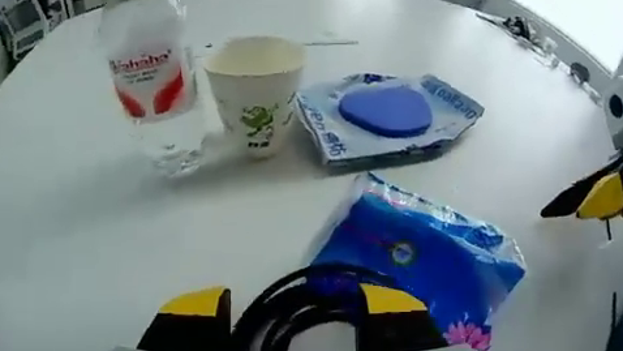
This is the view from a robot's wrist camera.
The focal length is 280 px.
Which is nearer to us in this shot, the flat wipes pack or the blue tissue packet?
=> The blue tissue packet is nearer the lens.
Not the length, the width: how wide is the paper cup, in cm?
=> Roughly 5.8 cm.
